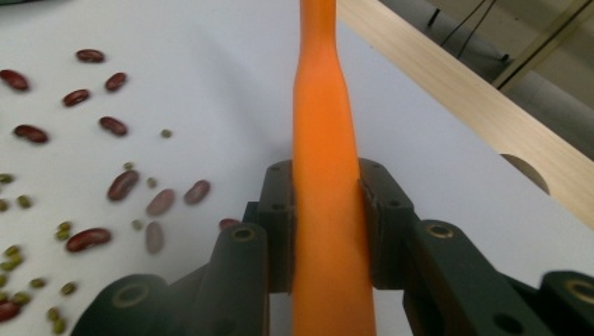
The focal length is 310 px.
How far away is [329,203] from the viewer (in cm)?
8.2

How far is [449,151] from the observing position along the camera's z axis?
0.205 m

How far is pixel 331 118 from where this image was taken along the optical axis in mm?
84

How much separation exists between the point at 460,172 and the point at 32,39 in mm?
281

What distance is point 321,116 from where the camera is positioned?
8.5 centimetres

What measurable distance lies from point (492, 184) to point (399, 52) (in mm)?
154

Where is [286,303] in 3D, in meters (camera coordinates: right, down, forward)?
(-0.004, 0.059, 0.132)

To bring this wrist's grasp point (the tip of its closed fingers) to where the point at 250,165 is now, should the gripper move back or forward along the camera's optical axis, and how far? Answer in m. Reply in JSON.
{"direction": "forward", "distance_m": 0.057}

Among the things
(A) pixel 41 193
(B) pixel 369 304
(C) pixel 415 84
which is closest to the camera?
(B) pixel 369 304

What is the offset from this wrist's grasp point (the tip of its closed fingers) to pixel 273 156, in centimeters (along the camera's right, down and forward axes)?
(-2.2, -1.3, 6.3)

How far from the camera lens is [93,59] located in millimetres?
186

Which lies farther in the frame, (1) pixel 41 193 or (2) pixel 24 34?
(2) pixel 24 34

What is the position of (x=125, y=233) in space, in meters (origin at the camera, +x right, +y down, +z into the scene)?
(-0.078, 0.030, 0.138)

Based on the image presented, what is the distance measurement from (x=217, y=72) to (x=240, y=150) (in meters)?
0.065

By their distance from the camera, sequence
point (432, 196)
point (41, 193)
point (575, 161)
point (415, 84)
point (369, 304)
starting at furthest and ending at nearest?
point (575, 161) > point (415, 84) > point (432, 196) > point (41, 193) > point (369, 304)

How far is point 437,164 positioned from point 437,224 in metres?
0.140

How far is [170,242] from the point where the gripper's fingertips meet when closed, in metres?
0.077

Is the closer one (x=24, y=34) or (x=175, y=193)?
(x=175, y=193)

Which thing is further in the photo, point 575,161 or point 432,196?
point 575,161

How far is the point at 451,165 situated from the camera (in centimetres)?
19.9

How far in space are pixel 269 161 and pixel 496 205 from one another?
0.472ft

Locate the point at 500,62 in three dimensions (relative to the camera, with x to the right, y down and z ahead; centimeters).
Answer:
(101.1, -52.0, 149.4)

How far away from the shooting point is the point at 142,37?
0.206 metres

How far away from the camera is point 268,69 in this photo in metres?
0.213

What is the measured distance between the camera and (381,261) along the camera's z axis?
0.250ft

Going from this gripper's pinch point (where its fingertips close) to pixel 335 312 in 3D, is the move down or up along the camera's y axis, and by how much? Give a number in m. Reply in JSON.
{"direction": "down", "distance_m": 0.028}
